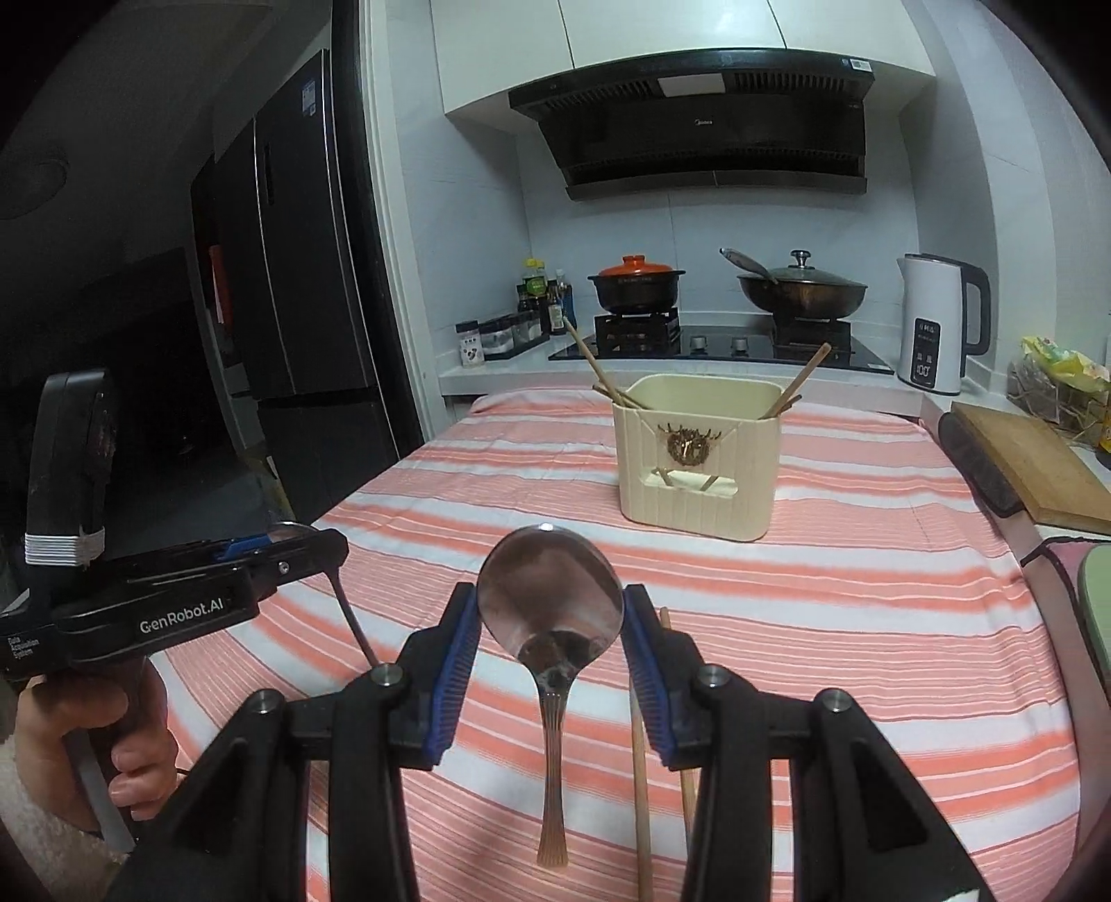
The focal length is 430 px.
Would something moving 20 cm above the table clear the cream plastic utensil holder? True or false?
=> True
